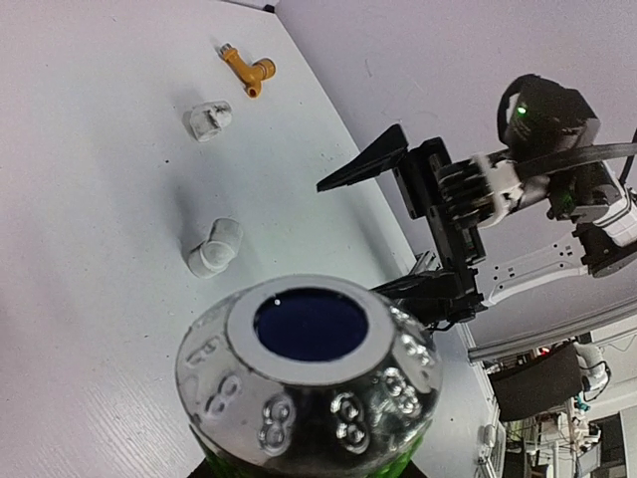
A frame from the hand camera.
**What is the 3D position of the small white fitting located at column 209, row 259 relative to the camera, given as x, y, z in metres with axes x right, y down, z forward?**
[-0.101, 0.026, 0.329]

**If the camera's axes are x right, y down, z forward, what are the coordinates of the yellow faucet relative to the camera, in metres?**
[-0.079, -0.282, 0.534]

